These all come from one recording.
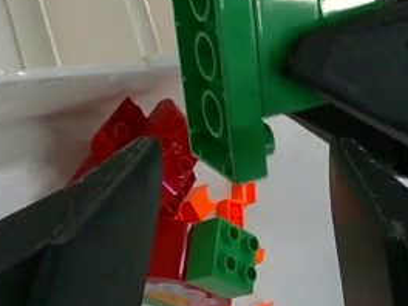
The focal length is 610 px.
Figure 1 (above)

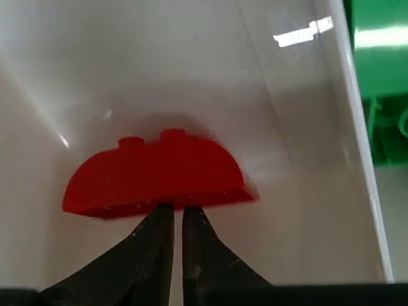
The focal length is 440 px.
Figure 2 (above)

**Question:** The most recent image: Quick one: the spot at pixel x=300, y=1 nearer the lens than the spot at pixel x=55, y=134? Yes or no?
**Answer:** Yes.

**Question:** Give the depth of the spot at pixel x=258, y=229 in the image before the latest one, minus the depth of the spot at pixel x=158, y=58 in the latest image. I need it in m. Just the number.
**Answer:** 0.31

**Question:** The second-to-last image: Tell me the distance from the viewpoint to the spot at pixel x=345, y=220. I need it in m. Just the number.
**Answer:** 0.12

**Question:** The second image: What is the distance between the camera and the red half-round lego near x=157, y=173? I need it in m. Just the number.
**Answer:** 0.15

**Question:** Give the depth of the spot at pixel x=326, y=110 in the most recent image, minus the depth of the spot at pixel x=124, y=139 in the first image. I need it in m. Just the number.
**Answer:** -0.17

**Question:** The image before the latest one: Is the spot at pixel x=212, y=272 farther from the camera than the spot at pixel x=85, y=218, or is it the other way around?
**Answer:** spot at pixel x=212, y=272

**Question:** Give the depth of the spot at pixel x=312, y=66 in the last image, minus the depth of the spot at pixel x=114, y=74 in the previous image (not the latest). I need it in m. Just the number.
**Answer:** -0.13

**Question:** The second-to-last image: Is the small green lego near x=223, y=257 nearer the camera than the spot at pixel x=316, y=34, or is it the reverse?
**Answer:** spot at pixel x=316, y=34

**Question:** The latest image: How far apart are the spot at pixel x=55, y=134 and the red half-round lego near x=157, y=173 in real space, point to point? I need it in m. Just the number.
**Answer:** 0.04

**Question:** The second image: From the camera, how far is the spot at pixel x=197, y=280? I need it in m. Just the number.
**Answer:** 0.08

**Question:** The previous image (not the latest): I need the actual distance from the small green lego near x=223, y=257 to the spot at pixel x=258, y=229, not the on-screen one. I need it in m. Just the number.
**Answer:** 0.14

